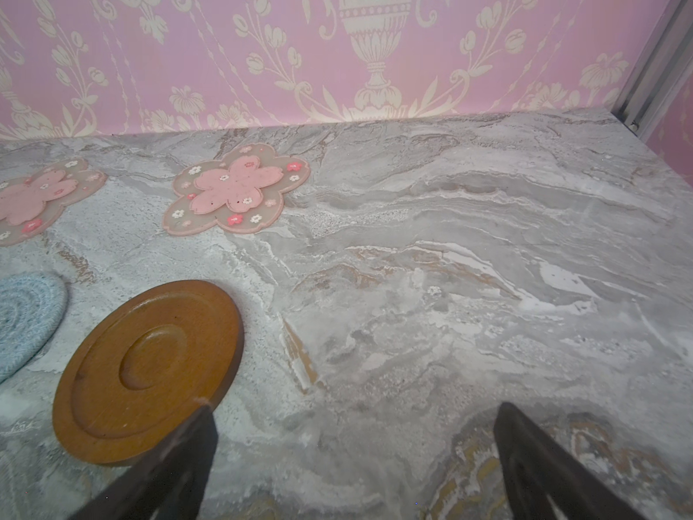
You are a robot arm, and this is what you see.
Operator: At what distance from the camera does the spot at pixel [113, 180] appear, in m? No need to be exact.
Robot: About 0.35 m.
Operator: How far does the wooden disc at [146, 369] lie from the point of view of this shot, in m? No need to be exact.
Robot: Its depth is about 0.19 m.
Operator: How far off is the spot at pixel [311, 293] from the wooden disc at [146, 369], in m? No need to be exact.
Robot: It's about 0.11 m.
